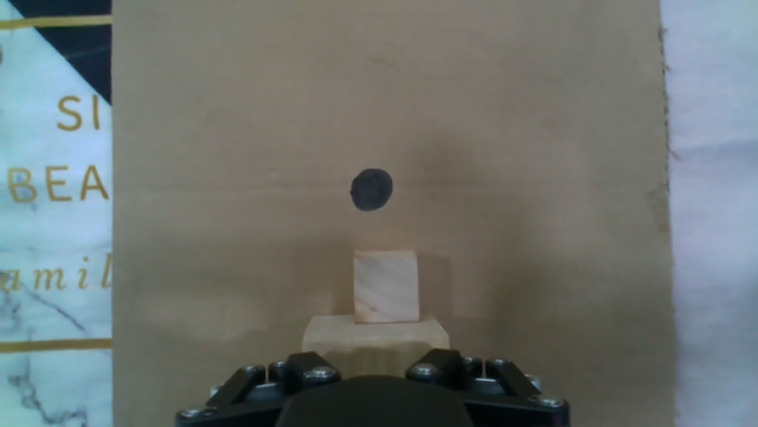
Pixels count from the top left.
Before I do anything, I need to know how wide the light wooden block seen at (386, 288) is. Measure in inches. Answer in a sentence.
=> From the image, the width of the light wooden block seen at (386, 288) is estimated at 0.9 inches.
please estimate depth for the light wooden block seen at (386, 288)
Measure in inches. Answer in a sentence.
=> The camera's distance to the light wooden block seen at (386, 288) comes out to 7.9 inches.
